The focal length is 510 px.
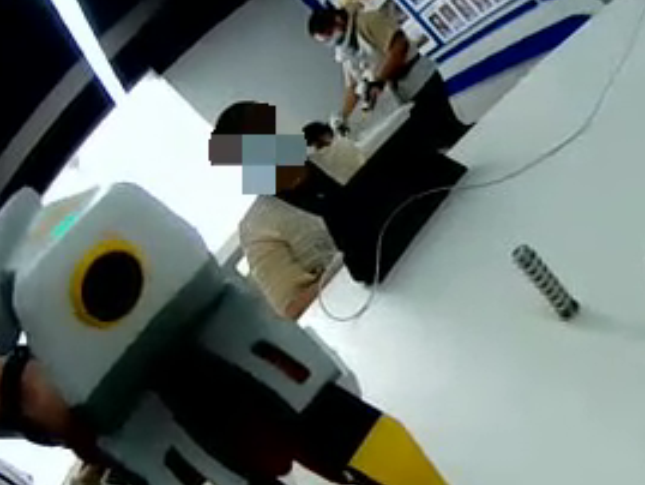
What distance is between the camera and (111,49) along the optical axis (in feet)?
12.150

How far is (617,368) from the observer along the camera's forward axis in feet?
0.749

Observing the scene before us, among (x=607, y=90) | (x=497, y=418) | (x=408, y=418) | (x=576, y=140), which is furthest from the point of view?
(x=607, y=90)

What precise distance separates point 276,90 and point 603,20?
159.45 inches

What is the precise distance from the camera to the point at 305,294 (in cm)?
119.8

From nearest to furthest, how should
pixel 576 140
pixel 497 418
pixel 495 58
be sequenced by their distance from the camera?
pixel 497 418 < pixel 576 140 < pixel 495 58

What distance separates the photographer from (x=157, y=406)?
0.171 metres

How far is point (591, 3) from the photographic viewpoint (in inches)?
90.26

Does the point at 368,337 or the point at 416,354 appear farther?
the point at 368,337

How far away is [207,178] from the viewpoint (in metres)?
4.506

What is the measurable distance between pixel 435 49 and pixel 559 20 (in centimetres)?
129.0

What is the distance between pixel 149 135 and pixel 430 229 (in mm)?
4284

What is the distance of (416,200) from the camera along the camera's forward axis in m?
0.698

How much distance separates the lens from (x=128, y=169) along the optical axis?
4388 millimetres

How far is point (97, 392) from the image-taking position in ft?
0.513

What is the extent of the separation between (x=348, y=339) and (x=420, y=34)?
3684mm

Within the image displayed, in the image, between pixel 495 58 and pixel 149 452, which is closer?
pixel 149 452

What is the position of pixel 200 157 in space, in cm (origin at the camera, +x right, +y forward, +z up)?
(-114.6, 450.6, 78.4)

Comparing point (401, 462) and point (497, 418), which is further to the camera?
point (497, 418)

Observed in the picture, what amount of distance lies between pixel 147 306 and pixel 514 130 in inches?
25.94

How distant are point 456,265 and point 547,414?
264mm

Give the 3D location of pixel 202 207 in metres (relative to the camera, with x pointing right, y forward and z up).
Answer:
(-1.096, 4.490, 0.332)

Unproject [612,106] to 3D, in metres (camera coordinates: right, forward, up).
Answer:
(0.316, 0.497, 0.169)
